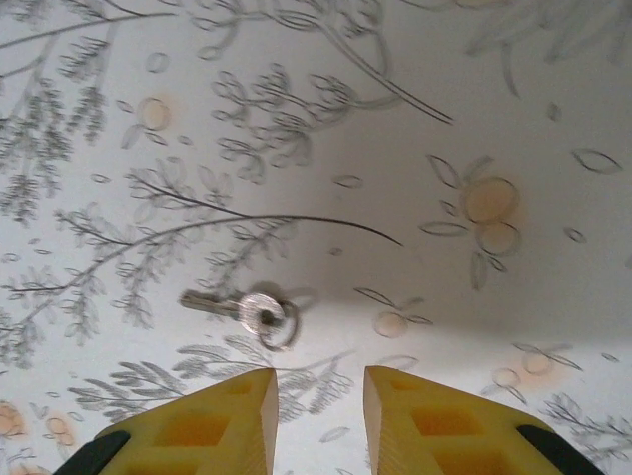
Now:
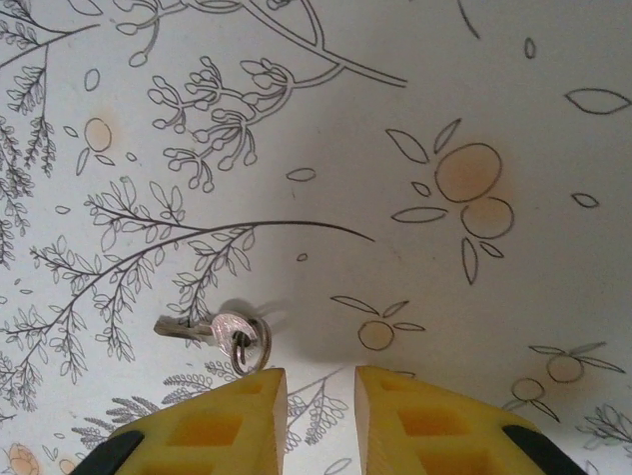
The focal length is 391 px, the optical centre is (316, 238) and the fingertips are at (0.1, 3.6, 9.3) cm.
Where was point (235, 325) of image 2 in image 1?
[263, 304]
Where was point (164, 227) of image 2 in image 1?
[206, 209]
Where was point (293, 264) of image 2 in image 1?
[326, 257]
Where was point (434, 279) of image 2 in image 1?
[447, 283]
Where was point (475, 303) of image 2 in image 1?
[477, 305]
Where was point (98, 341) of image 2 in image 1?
[114, 307]
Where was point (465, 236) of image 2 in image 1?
[478, 251]
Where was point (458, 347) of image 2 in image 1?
[457, 340]
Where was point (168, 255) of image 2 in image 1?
[205, 234]
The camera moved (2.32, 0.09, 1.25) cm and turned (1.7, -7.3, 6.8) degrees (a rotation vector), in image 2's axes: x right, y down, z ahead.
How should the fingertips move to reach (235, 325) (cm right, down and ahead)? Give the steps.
Match in image 1: (263, 304)
Lens distortion: small
With the camera's turn undone = (263, 304) rotated by (-1.7, 7.3, -6.8) degrees = (322, 318)
Shift in x = 322 − 235 = 87 px
Pixels from centre = 322 − 316 = 6 px
Depth = (focal length × move right − pixels from centre × move ahead) / shift = (391 × 2.32 − 6 × 1.25) / 87 = (907.12 − 7.5) / 87 = 899.62 / 87 = 10.3 cm
Right of the camera = (x − centre x) × depth / focal length = (235 − 316) × 10.3 / 391 = -2.1 cm
Down from the camera = (y − centre y) × depth / focal length = (325 − 238) × 10.3 / 391 = 2.3 cm
From the fingertips = (right, down, depth) − fingertips = (-2.1, 2.3, 10.3) − (0.1, 3.6, 9.3) = (-2.2, -1.3, 1.0) cm
Would closing now pinch that exact spot? maybe
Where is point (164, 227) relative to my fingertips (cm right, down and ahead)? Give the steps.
Match in image 1: (206, 209)
Lens distortion: small
With the camera's turn undone = (206, 209) rotated by (-1.7, 7.3, -6.8) degrees = (256, 231)
Shift in x = 256 − 164 = 92 px
Pixels from centre = 256 − 316 = -60 px
Depth = (focal length × move right − pixels from centre × move ahead) / shift = (391 × 2.32 − (-60) × 1.25) / 92 = (907.12 − (-75)) / 92 = 982.12 / 92 = 10.7 cm
Right of the camera = (x − centre x) × depth / focal length = (164 − 316) × 10.7 / 391 = -4.2 cm
Down from the camera = (y − centre y) × depth / focal length = (227 − 238) × 10.7 / 391 = -0.3 cm
From the fingertips = (right, down, depth) − fingertips = (-4.2, -0.3, 10.7) − (0.1, 3.6, 9.3) = (-4.3, -3.9, 1.4) cm
Would closing now pinch that exact spot? no
